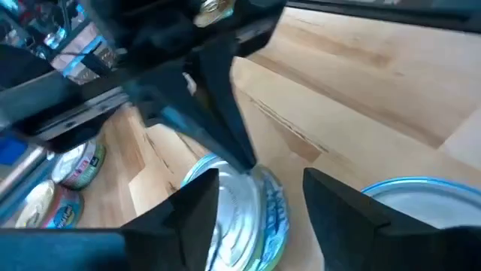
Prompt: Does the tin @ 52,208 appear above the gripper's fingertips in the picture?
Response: No.

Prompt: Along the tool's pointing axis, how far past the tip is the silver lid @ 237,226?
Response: 0.8 in from the fingertips.

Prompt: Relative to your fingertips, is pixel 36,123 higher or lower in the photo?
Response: Pixel 36,123 is higher in the photo.

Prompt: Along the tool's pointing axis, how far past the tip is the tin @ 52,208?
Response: 6.1 in from the fingertips.

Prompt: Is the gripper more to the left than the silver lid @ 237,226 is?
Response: no

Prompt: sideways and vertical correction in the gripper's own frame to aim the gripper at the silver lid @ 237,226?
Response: The gripper should go 0.5 in to the left and 1.7 in down.

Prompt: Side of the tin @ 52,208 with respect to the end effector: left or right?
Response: I'm going with left.

